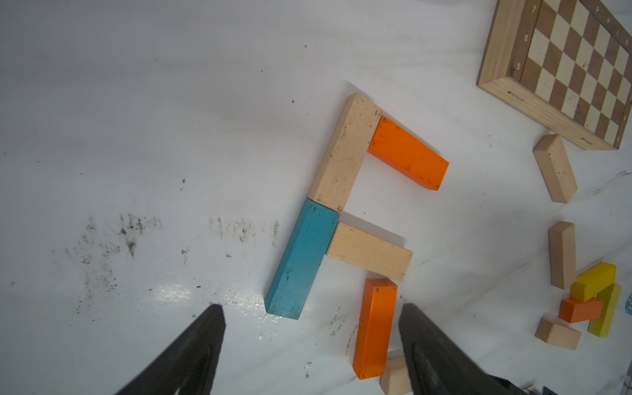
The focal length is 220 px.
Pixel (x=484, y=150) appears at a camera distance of 25.1 centimeters.
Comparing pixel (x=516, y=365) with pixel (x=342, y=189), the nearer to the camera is pixel (x=342, y=189).
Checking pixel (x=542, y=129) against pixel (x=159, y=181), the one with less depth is pixel (x=159, y=181).
